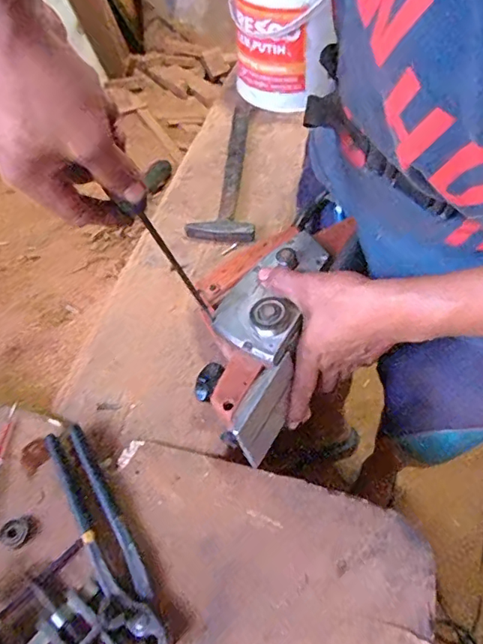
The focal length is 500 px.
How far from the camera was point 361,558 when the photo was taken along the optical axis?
431mm

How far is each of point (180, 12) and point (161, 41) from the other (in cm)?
10.9

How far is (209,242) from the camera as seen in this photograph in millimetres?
667

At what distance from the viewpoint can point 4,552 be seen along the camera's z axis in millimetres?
435

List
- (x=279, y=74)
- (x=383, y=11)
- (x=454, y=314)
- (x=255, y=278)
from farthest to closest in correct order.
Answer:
1. (x=279, y=74)
2. (x=255, y=278)
3. (x=454, y=314)
4. (x=383, y=11)

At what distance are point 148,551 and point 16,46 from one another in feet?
1.255

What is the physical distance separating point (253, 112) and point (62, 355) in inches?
19.07

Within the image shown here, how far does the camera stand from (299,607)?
409 mm

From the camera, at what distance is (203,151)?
2.582ft

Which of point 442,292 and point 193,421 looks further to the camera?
point 193,421

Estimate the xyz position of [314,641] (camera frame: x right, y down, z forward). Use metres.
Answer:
(0.059, 0.257, 0.396)

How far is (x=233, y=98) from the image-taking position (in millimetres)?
853

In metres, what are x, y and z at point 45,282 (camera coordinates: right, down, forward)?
(-0.307, -0.061, 0.795)

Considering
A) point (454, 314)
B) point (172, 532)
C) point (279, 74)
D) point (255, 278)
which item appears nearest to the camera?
point (454, 314)

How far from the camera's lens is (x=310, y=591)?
1.366ft

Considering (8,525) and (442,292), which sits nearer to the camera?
(442,292)

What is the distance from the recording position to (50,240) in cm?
86.7

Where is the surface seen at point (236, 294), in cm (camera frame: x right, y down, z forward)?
(-0.5, -2.6, 49.6)

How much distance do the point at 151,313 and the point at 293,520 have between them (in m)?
0.293

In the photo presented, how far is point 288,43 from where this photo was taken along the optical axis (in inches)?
29.81

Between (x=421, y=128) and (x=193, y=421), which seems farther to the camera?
(x=193, y=421)

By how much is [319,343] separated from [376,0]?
25.9 cm

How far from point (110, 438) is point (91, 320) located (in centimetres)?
24.9
